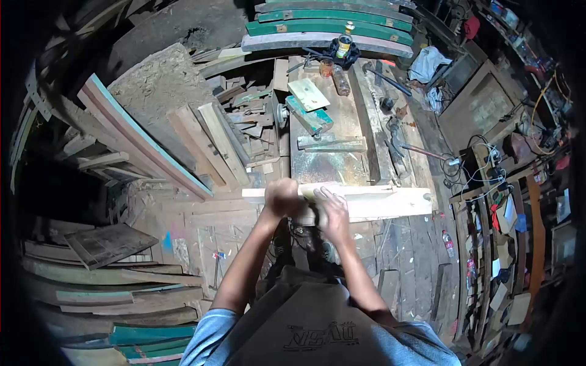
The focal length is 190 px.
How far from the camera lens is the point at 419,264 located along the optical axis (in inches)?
50.09

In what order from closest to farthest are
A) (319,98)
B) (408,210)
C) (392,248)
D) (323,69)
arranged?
(408,210), (319,98), (323,69), (392,248)

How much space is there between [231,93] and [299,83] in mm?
456

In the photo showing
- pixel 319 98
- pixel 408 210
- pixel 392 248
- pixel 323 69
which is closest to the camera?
pixel 408 210

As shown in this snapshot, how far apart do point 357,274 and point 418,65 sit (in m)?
2.351

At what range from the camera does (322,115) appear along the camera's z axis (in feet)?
2.342

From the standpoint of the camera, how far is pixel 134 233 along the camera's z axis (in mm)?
1215

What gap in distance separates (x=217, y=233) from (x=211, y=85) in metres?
1.125

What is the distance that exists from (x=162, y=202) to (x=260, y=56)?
1439 millimetres

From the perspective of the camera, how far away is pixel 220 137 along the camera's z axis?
3.288 ft

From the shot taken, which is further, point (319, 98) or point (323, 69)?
point (323, 69)

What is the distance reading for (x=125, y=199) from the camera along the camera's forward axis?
1.431 metres

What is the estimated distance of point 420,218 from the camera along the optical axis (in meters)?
1.392

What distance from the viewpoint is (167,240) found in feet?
4.388

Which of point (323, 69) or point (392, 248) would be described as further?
point (392, 248)

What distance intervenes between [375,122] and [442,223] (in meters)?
1.422

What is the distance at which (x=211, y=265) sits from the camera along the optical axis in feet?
4.399

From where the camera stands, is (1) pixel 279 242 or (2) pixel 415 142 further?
(1) pixel 279 242

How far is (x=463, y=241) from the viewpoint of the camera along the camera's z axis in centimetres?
123.4

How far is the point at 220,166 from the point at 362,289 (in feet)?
3.635

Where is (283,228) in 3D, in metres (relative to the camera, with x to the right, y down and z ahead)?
(-0.103, 0.354, 1.391)

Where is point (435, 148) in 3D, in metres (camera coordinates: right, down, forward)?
(1.452, -0.349, 1.554)

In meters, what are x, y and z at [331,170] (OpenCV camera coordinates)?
(0.126, -0.042, 0.695)
